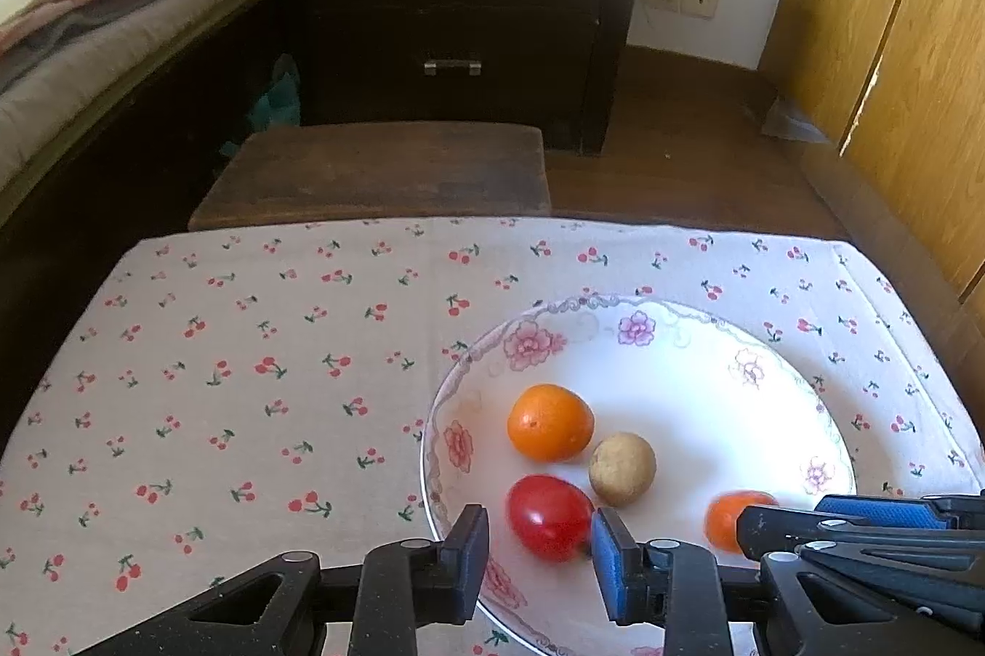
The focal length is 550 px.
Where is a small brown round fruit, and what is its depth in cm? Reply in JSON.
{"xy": [624, 466], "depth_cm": 21.9}
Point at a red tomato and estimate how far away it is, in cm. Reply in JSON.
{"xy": [547, 511], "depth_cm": 19.7}
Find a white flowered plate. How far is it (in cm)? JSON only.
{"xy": [728, 416], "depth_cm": 26.2}
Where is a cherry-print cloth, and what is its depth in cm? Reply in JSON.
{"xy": [236, 399], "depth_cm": 24.8}
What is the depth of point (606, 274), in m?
0.339
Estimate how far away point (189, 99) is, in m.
0.446
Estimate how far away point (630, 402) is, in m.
0.265
